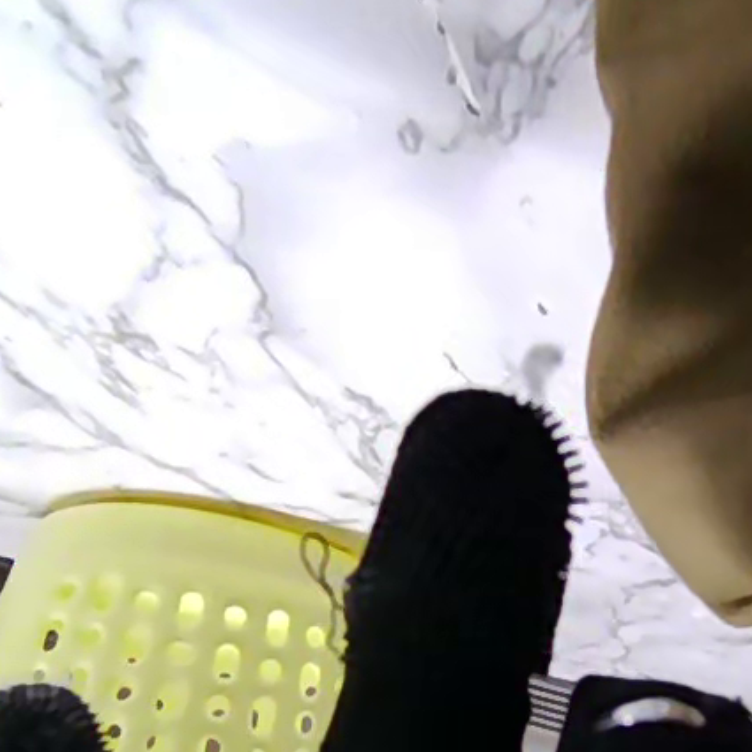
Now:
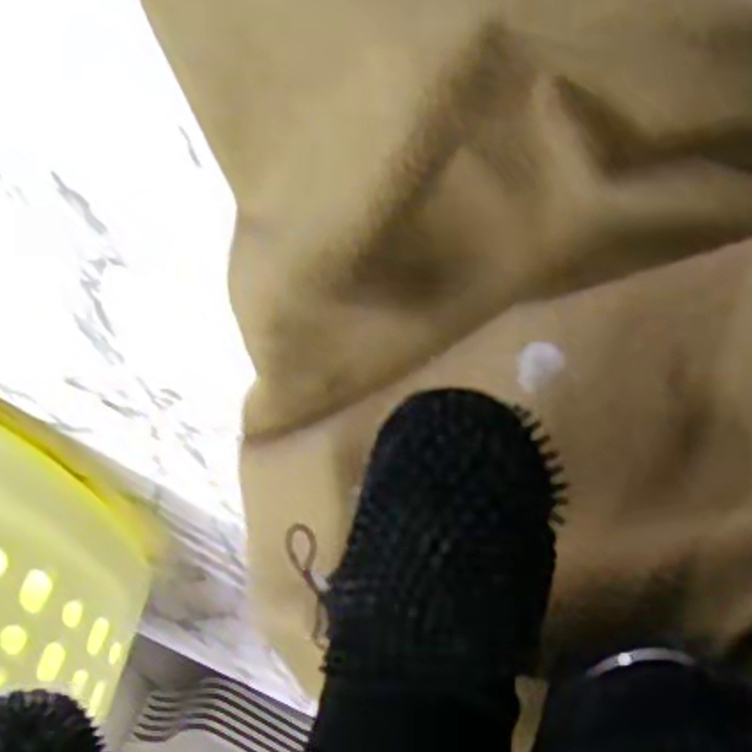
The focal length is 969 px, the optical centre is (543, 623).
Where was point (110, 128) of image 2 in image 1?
[393, 360]
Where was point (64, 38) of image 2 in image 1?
[365, 323]
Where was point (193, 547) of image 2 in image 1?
hidden
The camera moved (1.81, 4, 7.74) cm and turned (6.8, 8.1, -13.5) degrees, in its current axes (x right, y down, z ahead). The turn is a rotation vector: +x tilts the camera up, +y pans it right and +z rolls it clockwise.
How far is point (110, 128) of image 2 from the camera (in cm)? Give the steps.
In image 1: (393, 360)
Lens distortion: small
Corrected for the turn = (393, 360) rotated by (-6.8, -8.1, 13.5) degrees = (309, 430)
Shift in y = 430 - 128 = 302 px
Pixels from centre = 430 - 623 = -193 px
Depth = (focal length · move down - pixels from centre · move ahead) / shift = (969 · 4 - (-193) · 7.74) / 302 = (3876 - (-1493.82)) / 302 = 5369.82 / 302 = 17.8 cm
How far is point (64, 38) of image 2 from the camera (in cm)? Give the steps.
In image 1: (365, 323)
Lens distortion: small
Corrected for the turn = (365, 323) rotated by (-6.8, -8.1, 13.5) degrees = (291, 388)
Shift in y = 388 - 38 = 350 px
Pixels from centre = 388 - 623 = -235 px
Depth = (focal length · move down - pixels from centre · move ahead) / shift = (969 · 4 - (-235) · 7.74) / 350 = (3876 - (-1818.9)) / 350 = 5694.9 / 350 = 16.3 cm
